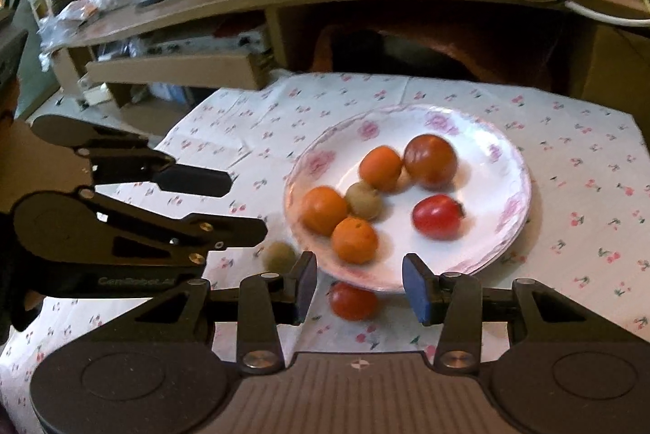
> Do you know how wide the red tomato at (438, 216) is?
About 1.3 in across.
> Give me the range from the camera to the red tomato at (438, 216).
I'd say 8.6 in.
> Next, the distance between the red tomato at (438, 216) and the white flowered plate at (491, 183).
I'd say 2.5 in.
